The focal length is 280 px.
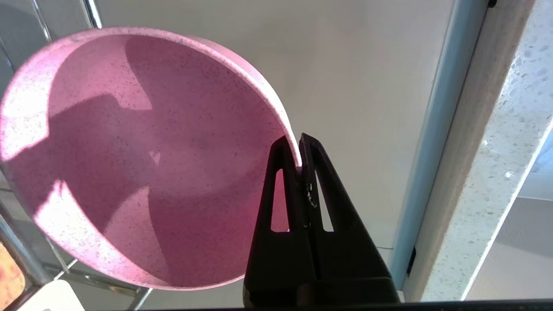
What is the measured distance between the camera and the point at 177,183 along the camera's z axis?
0.623 feet

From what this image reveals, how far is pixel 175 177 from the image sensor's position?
0.19m

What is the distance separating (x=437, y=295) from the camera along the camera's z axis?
0.30 m

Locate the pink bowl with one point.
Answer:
[130, 164]
